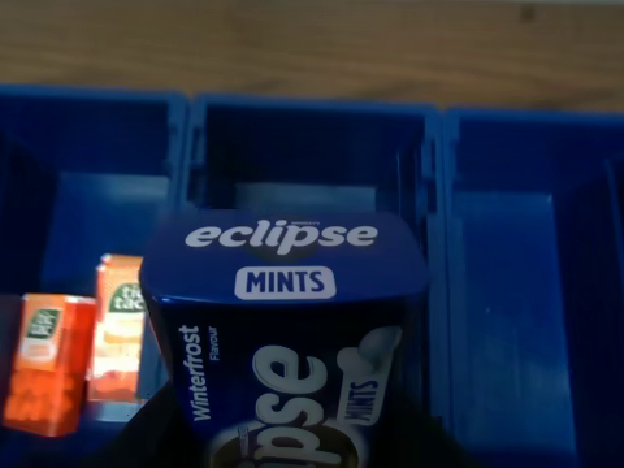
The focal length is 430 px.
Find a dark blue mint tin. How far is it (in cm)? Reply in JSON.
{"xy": [284, 312], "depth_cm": 5.3}
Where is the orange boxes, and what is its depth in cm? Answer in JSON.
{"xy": [74, 345], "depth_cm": 19.7}
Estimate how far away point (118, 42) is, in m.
0.267
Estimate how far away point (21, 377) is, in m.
0.200
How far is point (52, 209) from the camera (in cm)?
23.2
